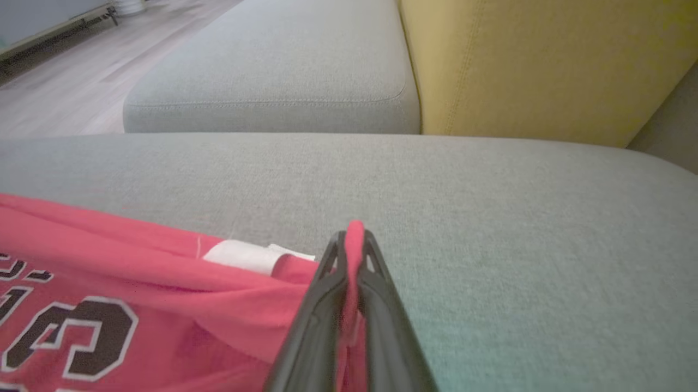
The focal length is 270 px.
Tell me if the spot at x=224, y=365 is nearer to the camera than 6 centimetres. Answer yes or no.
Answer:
No
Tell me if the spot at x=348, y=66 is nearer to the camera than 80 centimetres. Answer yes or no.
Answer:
Yes
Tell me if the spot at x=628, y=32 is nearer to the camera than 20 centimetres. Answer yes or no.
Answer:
No
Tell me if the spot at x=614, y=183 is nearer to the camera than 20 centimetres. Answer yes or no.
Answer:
No
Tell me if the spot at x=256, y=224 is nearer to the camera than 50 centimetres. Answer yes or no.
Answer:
Yes
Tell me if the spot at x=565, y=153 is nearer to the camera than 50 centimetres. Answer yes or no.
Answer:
Yes
